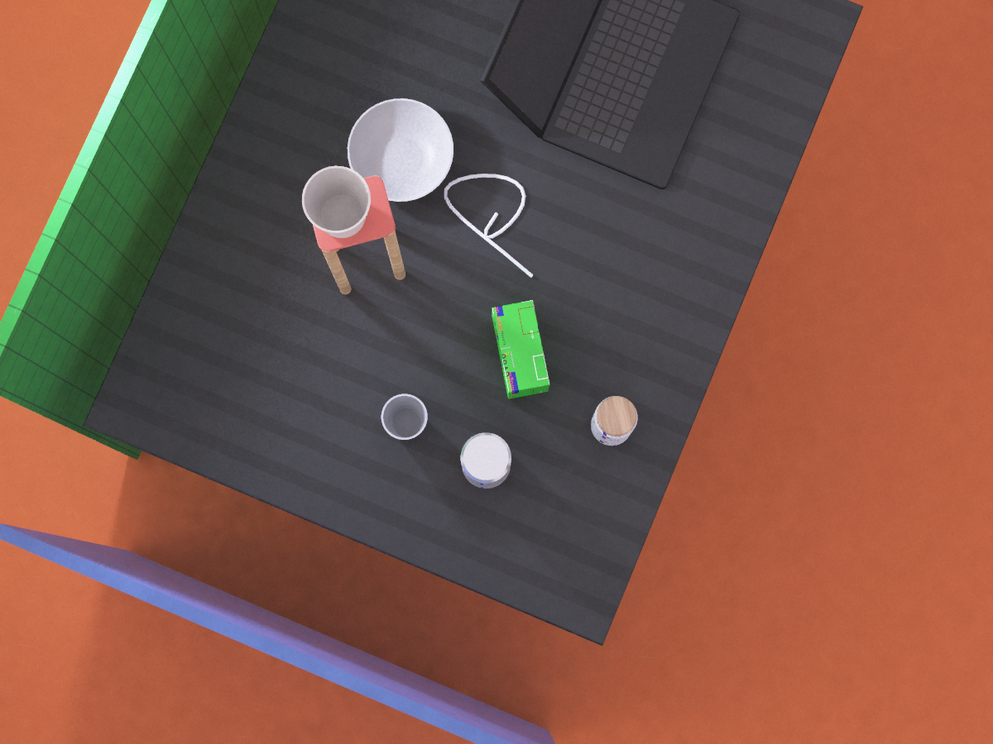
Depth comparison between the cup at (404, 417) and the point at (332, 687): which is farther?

the point at (332, 687)

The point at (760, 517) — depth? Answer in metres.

~3.37 m

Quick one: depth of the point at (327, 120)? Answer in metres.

~2.73 m

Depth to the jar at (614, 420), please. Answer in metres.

~2.54 m

